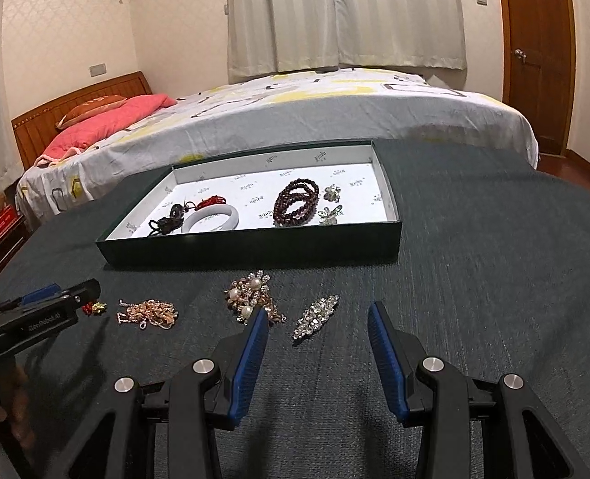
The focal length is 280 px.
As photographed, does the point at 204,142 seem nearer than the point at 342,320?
No

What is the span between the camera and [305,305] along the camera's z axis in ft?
0.654

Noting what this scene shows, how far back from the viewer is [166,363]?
6.79 inches

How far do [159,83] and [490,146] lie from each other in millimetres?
2383

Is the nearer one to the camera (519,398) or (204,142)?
(519,398)

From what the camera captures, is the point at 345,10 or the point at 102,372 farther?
the point at 345,10

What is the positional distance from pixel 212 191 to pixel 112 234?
157mm

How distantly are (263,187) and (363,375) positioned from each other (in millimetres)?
278

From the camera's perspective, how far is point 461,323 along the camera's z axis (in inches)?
6.24

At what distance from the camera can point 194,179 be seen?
0.436 meters

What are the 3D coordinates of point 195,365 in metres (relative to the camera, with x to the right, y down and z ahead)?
(-0.032, 0.039, 0.077)

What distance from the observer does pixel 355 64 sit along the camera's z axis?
156.5cm

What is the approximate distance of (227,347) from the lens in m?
0.090

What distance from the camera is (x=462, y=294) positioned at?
0.582 feet

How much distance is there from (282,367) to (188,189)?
13.41 inches

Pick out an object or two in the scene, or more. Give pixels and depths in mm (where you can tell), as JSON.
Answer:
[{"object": "pearl brooch", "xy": [251, 295], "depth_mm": 198}, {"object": "dark green tray", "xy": [251, 252], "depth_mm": 238}, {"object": "crystal brooch", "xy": [317, 323], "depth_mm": 180}, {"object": "bed", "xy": [338, 107], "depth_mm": 534}, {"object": "rose-gold chain", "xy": [149, 314]}, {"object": "round table", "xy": [520, 279], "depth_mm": 172}]

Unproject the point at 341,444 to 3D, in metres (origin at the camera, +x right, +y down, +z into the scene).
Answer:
(0.022, 0.107, 0.116)

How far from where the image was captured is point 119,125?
3.763 feet
